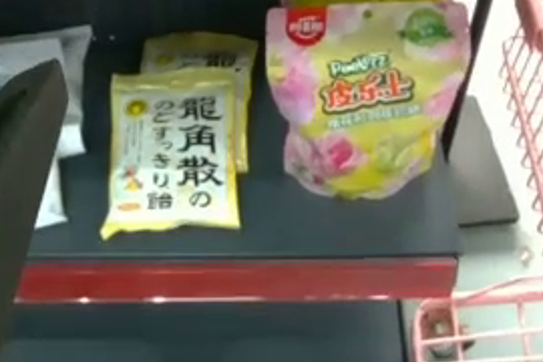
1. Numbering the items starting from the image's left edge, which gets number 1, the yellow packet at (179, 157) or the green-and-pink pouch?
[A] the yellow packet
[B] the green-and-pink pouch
A
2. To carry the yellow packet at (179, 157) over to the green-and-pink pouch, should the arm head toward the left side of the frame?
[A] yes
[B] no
B
